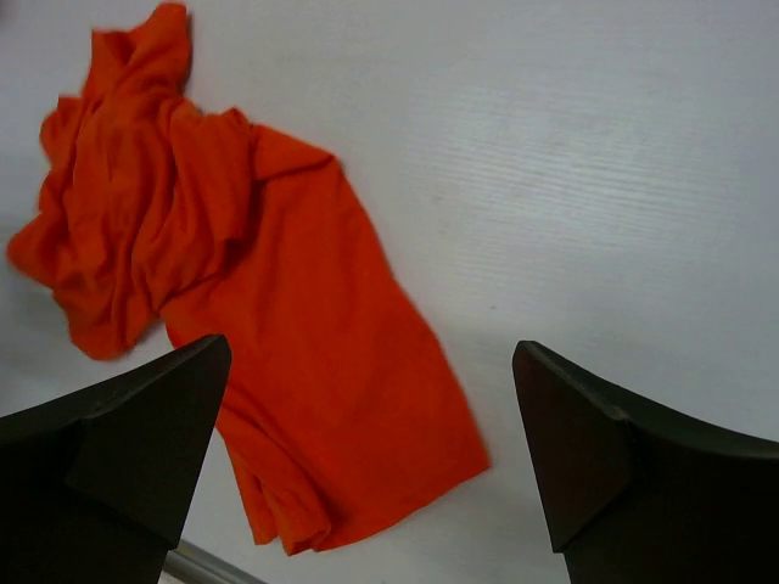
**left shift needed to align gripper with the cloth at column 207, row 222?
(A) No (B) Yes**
B

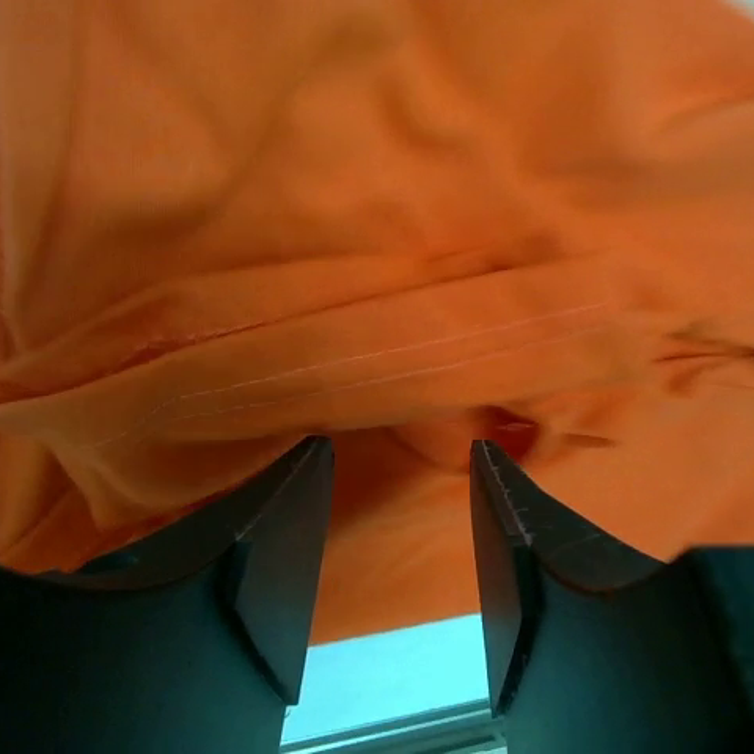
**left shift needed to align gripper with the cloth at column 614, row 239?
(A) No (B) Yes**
A

